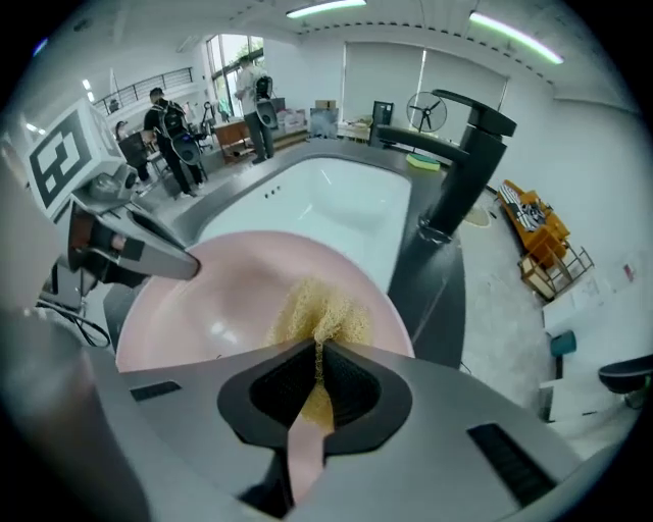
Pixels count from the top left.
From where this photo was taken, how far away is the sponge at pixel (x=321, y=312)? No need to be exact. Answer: 12 cm
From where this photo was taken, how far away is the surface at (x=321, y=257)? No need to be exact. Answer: 13 cm
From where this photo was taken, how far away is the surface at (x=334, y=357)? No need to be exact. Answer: 9 cm
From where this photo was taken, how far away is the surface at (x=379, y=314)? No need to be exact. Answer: 11 cm
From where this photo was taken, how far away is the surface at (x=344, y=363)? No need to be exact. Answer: 8 cm
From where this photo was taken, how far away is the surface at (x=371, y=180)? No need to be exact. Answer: 38 cm
